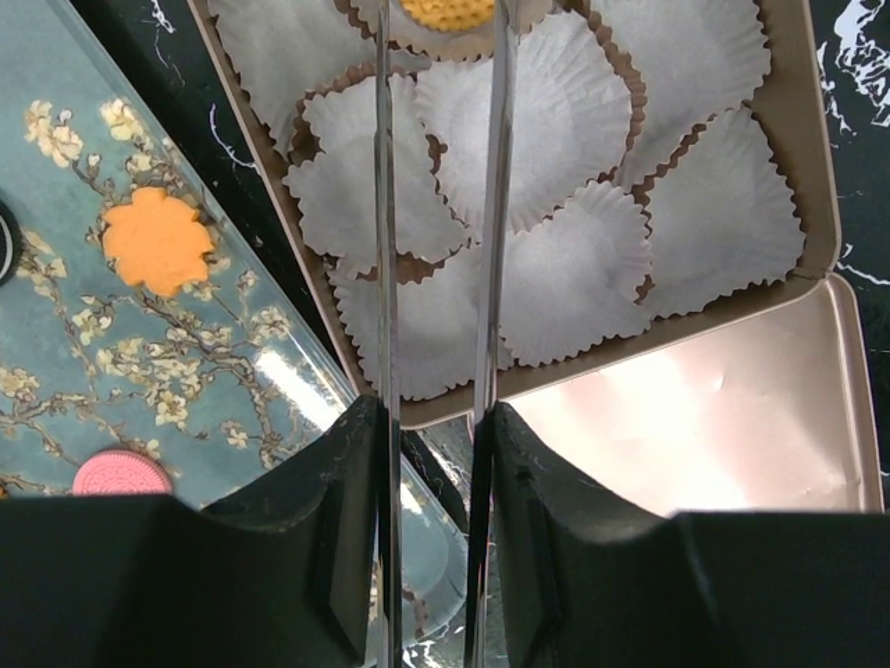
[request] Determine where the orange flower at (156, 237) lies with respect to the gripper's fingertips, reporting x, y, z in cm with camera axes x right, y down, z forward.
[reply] (-11.7, -6.1, 7.1)
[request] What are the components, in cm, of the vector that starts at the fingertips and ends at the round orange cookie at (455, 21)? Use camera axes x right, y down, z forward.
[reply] (0.5, -14.1, 5.7)
